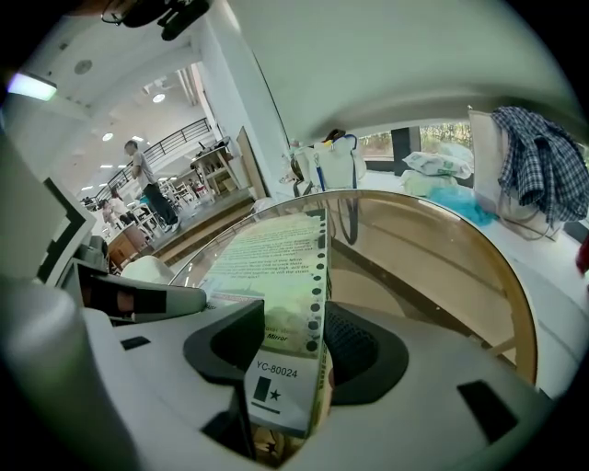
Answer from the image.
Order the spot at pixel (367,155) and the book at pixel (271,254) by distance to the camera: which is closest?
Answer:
book at pixel (271,254)
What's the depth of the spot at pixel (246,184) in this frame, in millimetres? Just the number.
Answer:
2158
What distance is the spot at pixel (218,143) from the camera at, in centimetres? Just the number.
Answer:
184.4
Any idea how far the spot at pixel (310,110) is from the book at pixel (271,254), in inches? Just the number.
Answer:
34.4
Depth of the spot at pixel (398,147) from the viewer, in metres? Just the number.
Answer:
0.401
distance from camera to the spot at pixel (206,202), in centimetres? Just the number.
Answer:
275.5
